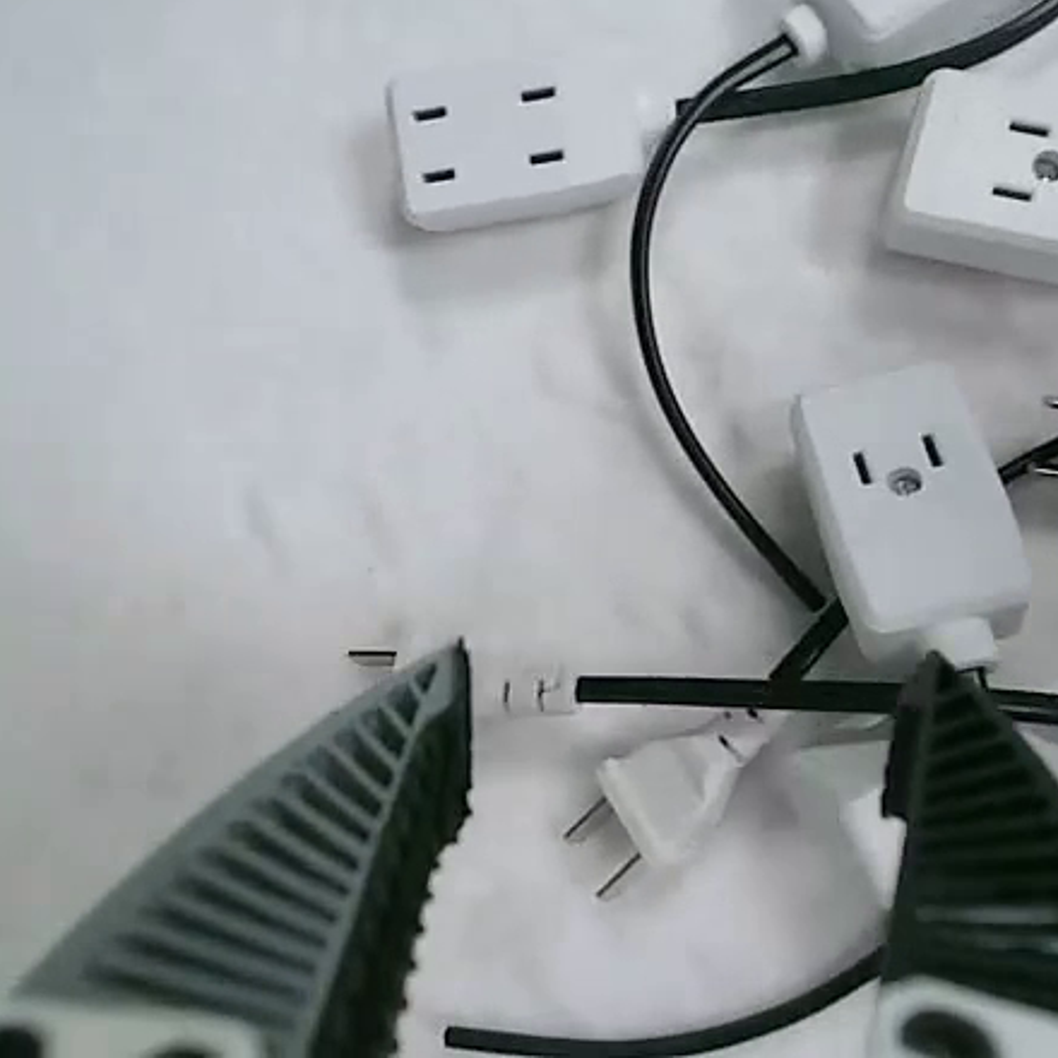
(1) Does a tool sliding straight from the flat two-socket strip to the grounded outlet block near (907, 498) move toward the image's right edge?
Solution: yes
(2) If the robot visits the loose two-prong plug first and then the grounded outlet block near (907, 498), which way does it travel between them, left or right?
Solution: right
